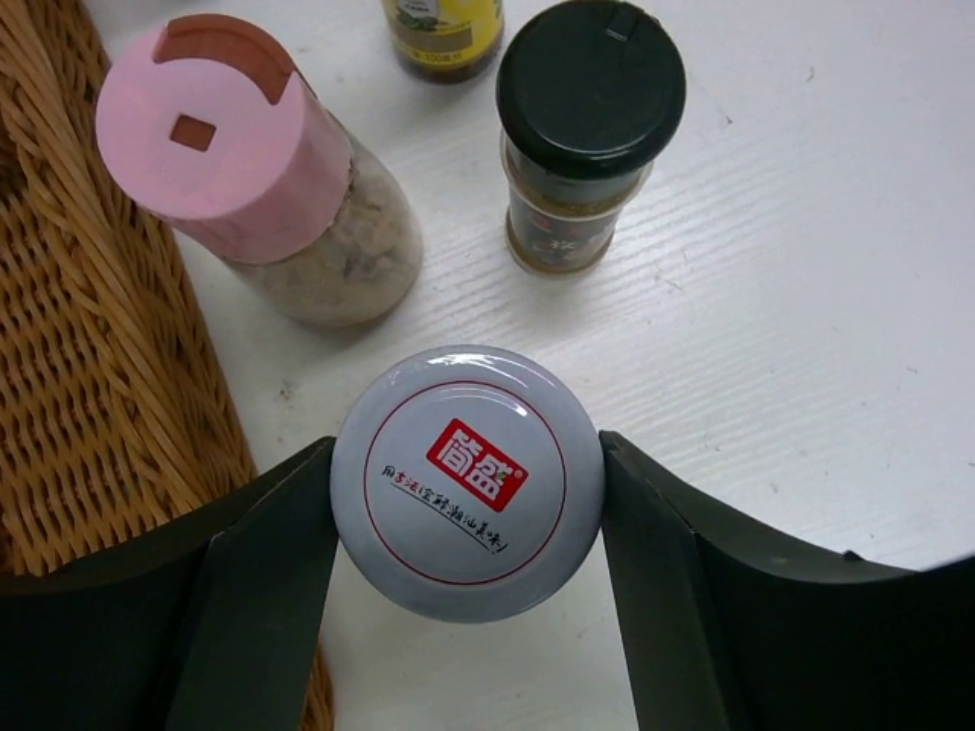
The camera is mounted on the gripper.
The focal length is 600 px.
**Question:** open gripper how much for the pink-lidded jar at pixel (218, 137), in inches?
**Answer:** ~1.6 in

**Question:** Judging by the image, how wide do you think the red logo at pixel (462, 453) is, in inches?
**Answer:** ~0.4 in

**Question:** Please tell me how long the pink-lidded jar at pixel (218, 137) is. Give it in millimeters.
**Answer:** ~111 mm

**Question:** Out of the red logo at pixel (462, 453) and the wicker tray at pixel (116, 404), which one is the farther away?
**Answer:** The wicker tray

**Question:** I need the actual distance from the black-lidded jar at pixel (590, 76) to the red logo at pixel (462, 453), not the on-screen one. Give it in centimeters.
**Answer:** ~8.4 cm

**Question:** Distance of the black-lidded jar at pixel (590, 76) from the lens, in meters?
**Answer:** ~0.127 m

